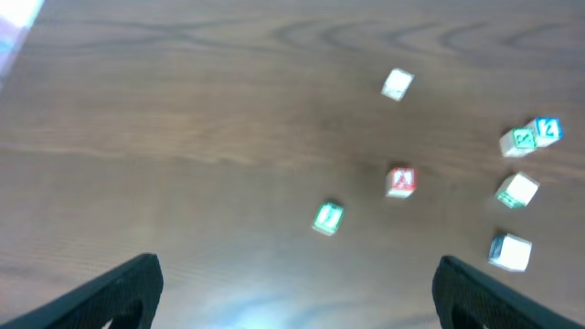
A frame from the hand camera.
(1) Relative to point (x=397, y=298), how far back does point (x=239, y=82) sit?
(1) 27.5 cm (2) 13.0 cm
Solution: (2) 13.0 cm
(2) At what distance from the camera does point (x=529, y=38) appear?
(1) 32.0 cm (2) 50.2 cm
Solution: (2) 50.2 cm
(3) Estimate how far from the lens point (x=178, y=182) is.
(1) 21.8 cm (2) 96.8 cm (3) 46.0 cm (4) 10.4 cm
Solution: (3) 46.0 cm
(4) Out of point (x=168, y=228) and point (x=453, y=280), which one is the farther away?
(1) point (x=168, y=228) (2) point (x=453, y=280)
Solution: (1) point (x=168, y=228)
(5) How far away from the viewer does point (x=46, y=182) sit?
(1) 29.6 cm (2) 47.7 cm (3) 18.4 cm (4) 76.7 cm
Solution: (2) 47.7 cm
